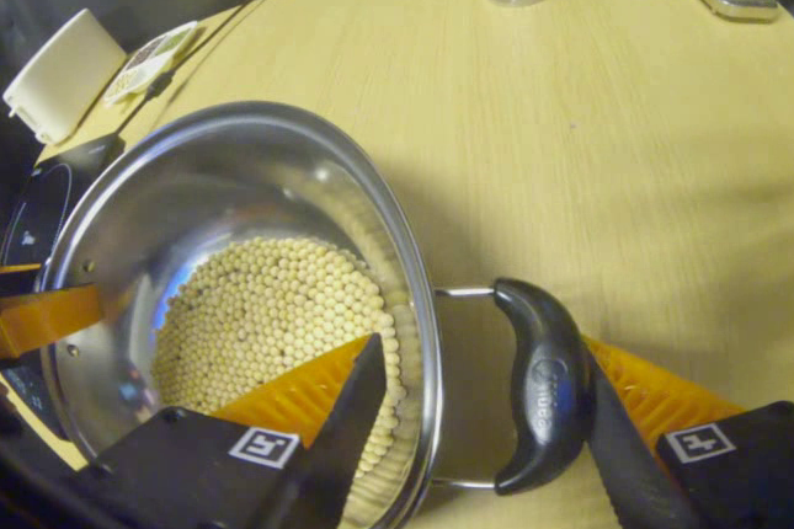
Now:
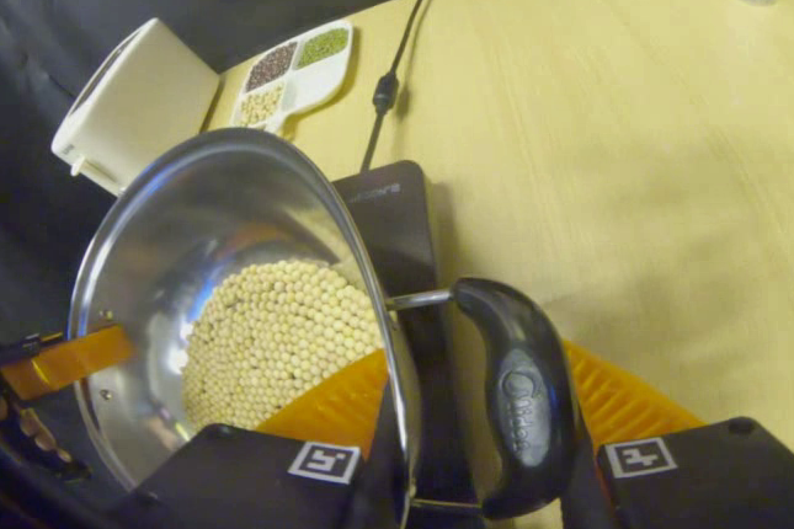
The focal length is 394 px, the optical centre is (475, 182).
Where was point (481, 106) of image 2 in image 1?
[201, 102]
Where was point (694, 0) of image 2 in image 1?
[427, 5]
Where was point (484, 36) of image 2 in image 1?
[246, 43]
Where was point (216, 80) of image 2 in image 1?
[122, 60]
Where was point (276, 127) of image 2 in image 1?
[118, 103]
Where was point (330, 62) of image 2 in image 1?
[163, 56]
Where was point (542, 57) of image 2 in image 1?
[257, 63]
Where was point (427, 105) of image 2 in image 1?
[183, 97]
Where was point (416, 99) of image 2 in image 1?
[182, 92]
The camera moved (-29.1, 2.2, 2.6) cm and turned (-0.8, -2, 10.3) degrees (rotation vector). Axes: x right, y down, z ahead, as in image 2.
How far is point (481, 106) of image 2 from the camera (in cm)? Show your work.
In image 1: (201, 102)
Lens distortion: too large to triangulate
Depth by eye ≈ 31.4 cm
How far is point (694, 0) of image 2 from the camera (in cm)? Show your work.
In image 1: (427, 5)
Lens distortion: too large to triangulate
Depth by eye ≈ 31.6 cm
